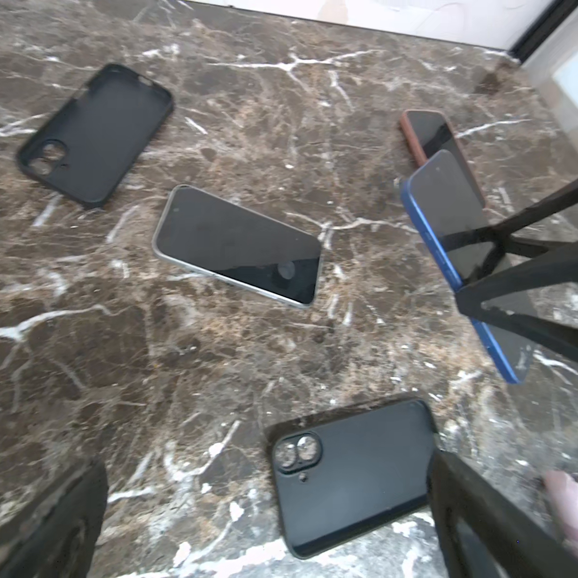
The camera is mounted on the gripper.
Q: If this photo were rotated 90 degrees counterclockwise, would the dark phone near column 215, row 237 end up above or below the blue phone near column 440, row 199?
A: below
Q: Turning the photo 90 degrees so its left edge becomes the bottom, would the dark phone near column 215, row 237 be above or below the gripper?
A: below
Q: Drag the black phone case near column 105, row 125 horizontally toward the nearest side edge of the frame. Which of its sides is at the front, left or right?
A: left
